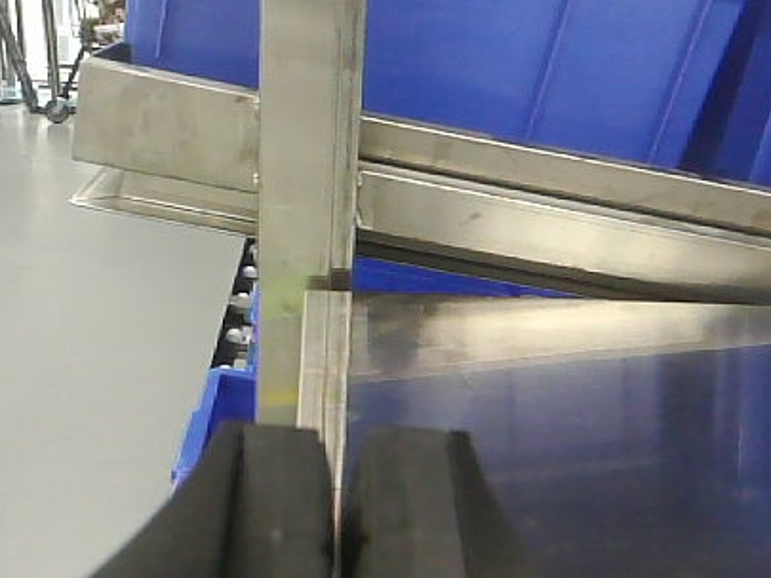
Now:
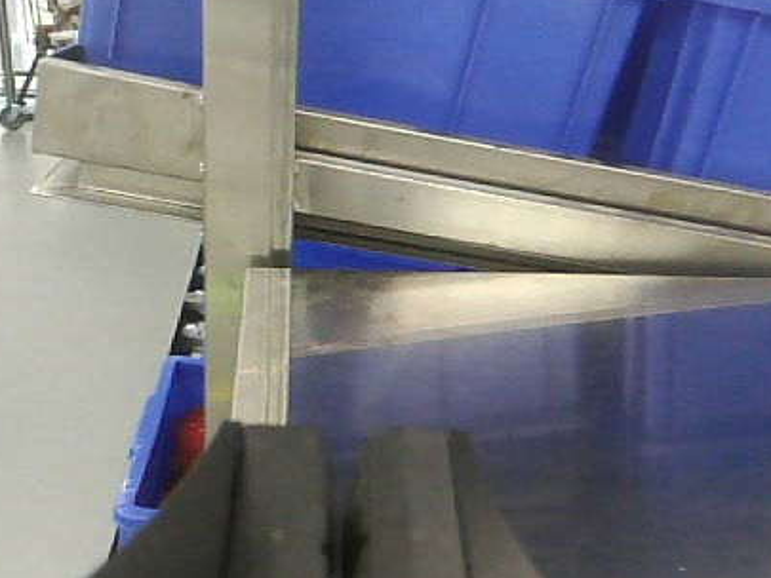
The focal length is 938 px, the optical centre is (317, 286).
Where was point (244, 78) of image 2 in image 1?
[305, 83]
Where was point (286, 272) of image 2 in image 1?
[347, 296]
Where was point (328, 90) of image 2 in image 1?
[392, 94]
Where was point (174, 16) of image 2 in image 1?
[226, 12]
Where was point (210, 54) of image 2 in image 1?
[267, 55]
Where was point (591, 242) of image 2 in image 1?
[685, 265]
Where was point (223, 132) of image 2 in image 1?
[280, 141]
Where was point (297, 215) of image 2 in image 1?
[360, 232]
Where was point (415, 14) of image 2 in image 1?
[491, 10]
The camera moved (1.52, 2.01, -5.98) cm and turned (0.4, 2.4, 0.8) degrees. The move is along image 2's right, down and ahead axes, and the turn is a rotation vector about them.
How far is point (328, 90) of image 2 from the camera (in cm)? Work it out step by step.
In image 1: (392, 94)
Lens distortion: small
Without the rotation = (392, 94) rotated by (-0.4, -2.4, -0.8) degrees = (350, 101)
Parallax in x = 350 - 328 = 22 px
Pixels from centre = 350 - 317 = 33 px
Depth = (focal length · move right - pixels from centre · move ahead) / parallax = (938 · 1.52 - 33 · (-5.98)) / 22 = (1425.76 - (-197.34)) / 22 = 1623.1 / 22 = 73.8 cm
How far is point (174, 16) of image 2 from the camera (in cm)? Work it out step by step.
In image 1: (226, 12)
Lens distortion: small
Without the rotation = (226, 12) rotated by (-0.4, -2.4, -0.8) degrees = (183, 19)
Parallax in x = 183 - 174 = 9 px, too small to triangulate
Estimated depth ≈ 71.9 cm
